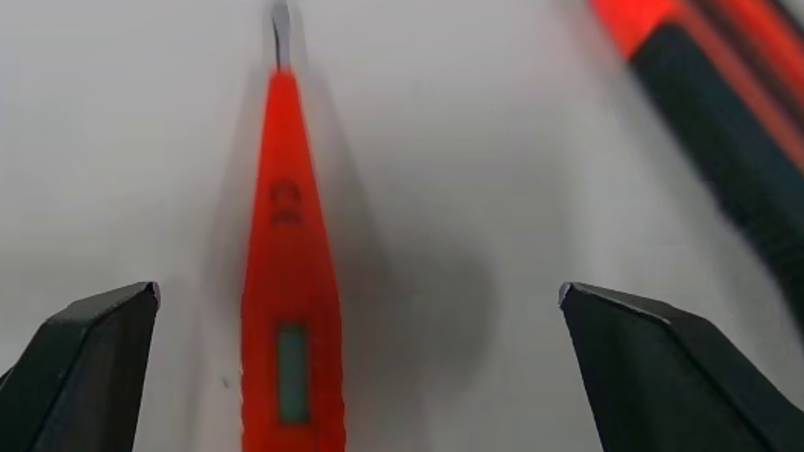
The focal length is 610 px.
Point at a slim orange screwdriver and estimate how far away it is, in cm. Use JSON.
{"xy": [291, 363], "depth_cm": 10.1}
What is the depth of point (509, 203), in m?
0.118
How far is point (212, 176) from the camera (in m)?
0.115
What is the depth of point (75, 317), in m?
0.079
